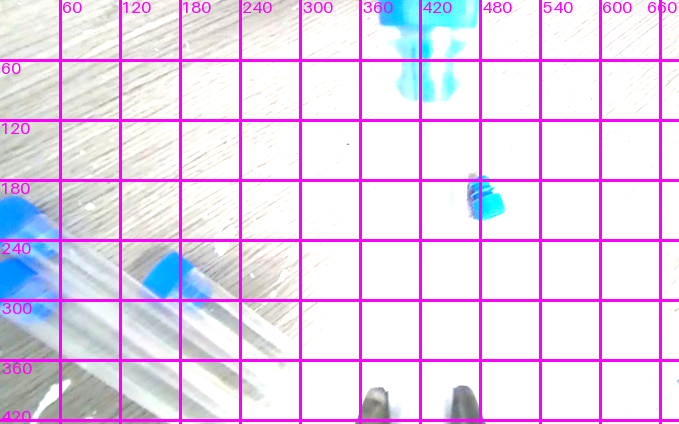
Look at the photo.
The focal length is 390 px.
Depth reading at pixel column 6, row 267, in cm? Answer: 15.5
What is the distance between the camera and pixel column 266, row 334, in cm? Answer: 17.3
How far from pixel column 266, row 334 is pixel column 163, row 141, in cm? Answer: 8.8
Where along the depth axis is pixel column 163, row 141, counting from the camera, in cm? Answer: 17.7
